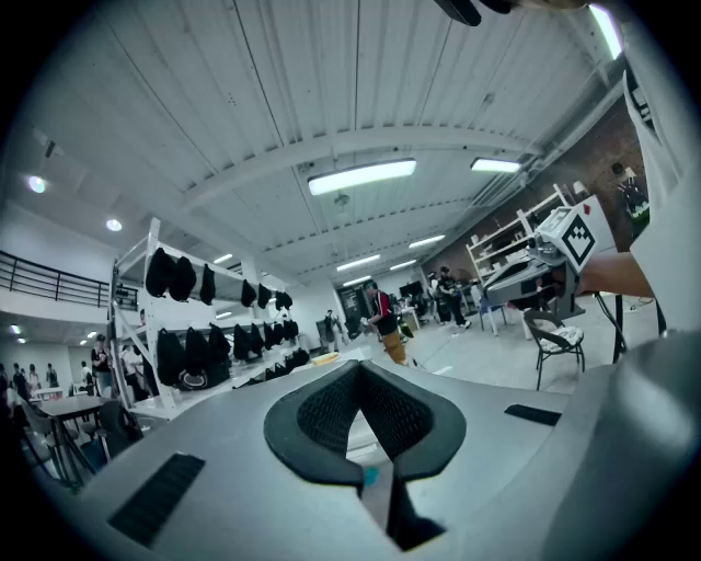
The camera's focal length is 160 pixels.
Q1. How far away from the viewer does the spot at (481, 231) sit?
A. 1.07m
B. 2.07m
C. 3.99m
A1. C.

Q2. How far away from the viewer does the spot at (402, 354) sit?
A. 2.64m
B. 5.12m
C. 0.70m
D. 1.36m
A2. A.

Q3. How far away from the viewer does the spot at (312, 150) sit?
A. 1.31m
B. 1.92m
C. 2.82m
D. 4.14m
A3. A.

Q4. How far away from the viewer does the spot at (273, 319) sit?
A. 1.84m
B. 5.83m
C. 3.28m
D. 1.04m
A4. A.

Q5. How far away from the viewer does the spot at (471, 210) sit?
A. 3.99m
B. 5.76m
C. 2.76m
A5. A.

